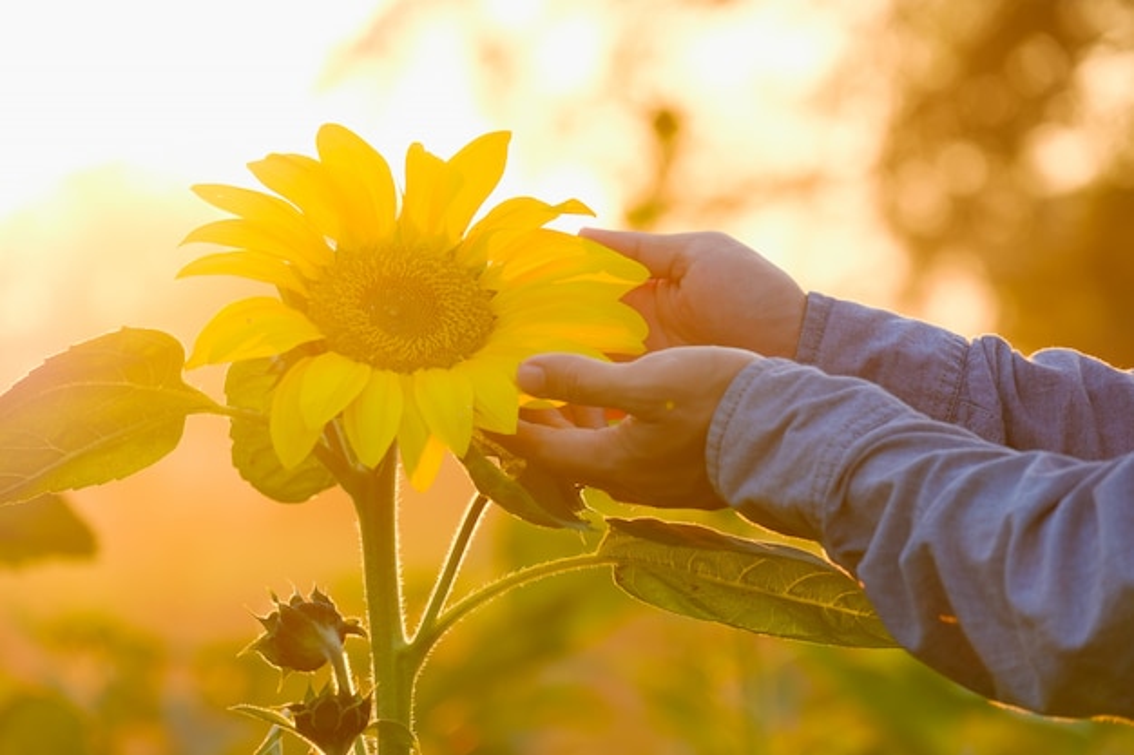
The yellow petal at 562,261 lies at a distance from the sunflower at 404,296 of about 9 centimeters.
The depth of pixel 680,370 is 131 centimeters.
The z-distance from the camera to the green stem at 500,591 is 131 centimeters.
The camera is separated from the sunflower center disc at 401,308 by 133 centimeters.
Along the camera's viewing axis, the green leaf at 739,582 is 135 centimeters out.
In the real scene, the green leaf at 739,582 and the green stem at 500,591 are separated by 13 centimeters, point to point.
